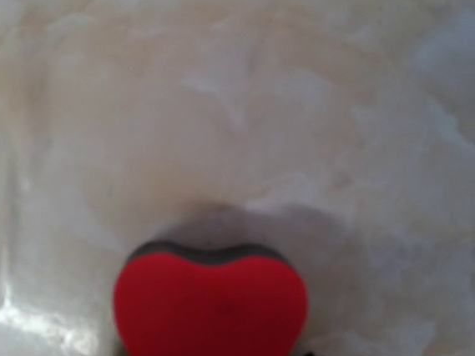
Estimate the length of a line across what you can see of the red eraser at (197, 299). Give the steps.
Real span ≈ 4.0 cm
Endpoints: (113, 299), (306, 299)
Span in the image = 306 - 113 = 193 px
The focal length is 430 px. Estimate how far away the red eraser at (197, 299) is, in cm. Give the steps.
Depth = focal length × real span / span in the image = 430 × 4.0 / 193 = 8.9 cm
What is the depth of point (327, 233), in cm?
9.5
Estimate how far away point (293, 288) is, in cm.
8.3
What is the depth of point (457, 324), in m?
0.10
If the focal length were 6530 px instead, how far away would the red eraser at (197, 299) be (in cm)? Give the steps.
Depth = focal length × real span / span in the image = 6530 × 4.0 / 193 = 135.3 cm
